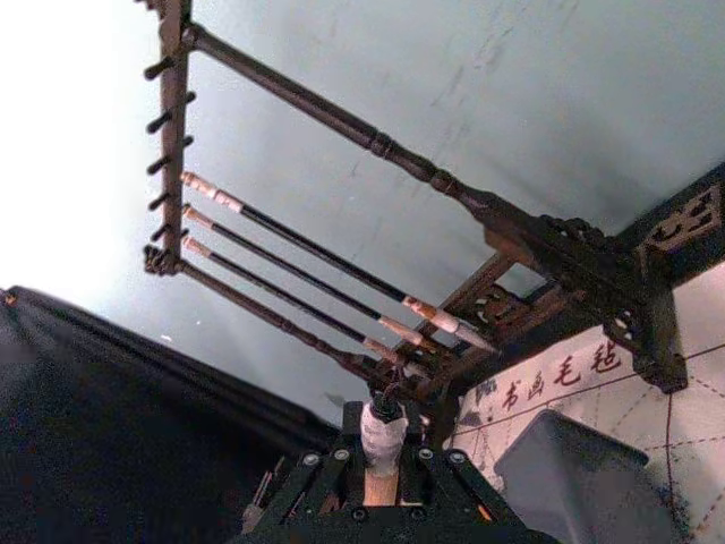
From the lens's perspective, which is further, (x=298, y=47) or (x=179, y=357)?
(x=179, y=357)

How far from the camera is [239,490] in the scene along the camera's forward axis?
94.9 centimetres

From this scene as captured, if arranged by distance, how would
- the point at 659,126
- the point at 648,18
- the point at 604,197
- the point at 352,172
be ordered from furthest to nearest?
the point at 352,172
the point at 604,197
the point at 659,126
the point at 648,18

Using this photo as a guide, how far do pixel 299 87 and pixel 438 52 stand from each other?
0.122 m

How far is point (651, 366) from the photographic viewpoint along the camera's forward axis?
0.233m

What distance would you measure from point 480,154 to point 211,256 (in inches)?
9.49

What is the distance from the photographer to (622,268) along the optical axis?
0.271m

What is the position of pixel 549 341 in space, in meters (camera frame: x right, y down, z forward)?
(0.159, 0.058, 0.370)

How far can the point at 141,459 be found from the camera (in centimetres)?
92.5

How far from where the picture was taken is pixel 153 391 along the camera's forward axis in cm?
99.0

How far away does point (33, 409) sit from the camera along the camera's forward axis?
0.913 m

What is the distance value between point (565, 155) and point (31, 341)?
3.640 ft

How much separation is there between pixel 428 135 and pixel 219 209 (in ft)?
0.953

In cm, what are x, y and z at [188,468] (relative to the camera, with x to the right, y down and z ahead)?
(-36.4, 41.7, 94.1)

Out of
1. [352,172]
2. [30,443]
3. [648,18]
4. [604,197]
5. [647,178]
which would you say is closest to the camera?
[648,18]

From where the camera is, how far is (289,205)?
0.498 m

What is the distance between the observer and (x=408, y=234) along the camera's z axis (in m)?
0.464

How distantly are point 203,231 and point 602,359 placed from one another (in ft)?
1.609

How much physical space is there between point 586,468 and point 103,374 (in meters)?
1.036

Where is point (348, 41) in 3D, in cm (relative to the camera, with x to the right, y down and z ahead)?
(-0.8, -17.1, 32.8)

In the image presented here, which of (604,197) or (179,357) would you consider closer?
(604,197)

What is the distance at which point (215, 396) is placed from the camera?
1.017 metres

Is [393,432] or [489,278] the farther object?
[489,278]
